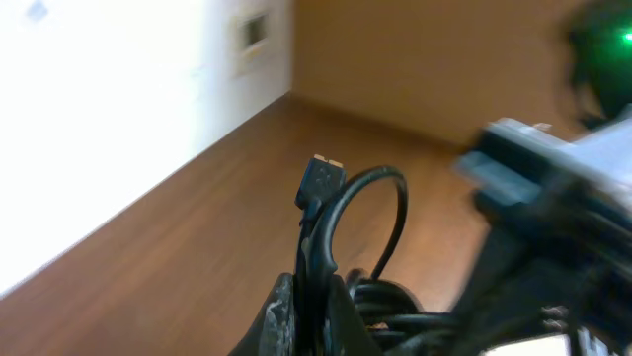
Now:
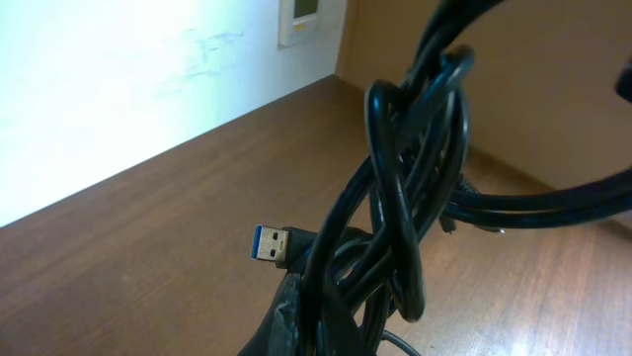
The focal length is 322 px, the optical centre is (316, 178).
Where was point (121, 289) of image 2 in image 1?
[137, 335]
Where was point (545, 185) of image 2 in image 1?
hidden
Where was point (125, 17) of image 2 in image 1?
[90, 72]
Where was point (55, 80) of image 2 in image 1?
[30, 145]
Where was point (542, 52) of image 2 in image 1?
[466, 45]
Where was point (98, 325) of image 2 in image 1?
out of view
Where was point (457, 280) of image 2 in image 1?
[442, 253]
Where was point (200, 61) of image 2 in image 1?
[165, 102]
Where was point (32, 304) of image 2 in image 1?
out of view
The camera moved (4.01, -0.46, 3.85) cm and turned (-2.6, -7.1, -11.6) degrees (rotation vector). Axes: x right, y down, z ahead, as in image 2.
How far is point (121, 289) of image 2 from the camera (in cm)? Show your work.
In image 1: (137, 335)
Lens distortion: small
Corrected for the turn = (137, 335) rotated by (2.6, 7.1, 11.6) degrees = (165, 276)
Parallax in x = 165 - 121 = 44 px
Pixels from centre = 165 - 316 = -151 px
Depth = (focal length * move right - pixels from centre * move ahead) / parallax = (322 * 4.01 - (-151) * 3.85) / 44 = (1291.22 - (-581.35)) / 44 = 1872.57 / 44 = 42.6 cm
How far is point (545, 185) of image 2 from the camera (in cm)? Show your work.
In image 1: hidden, so can't triangulate
Estimated depth: about 69.5 cm
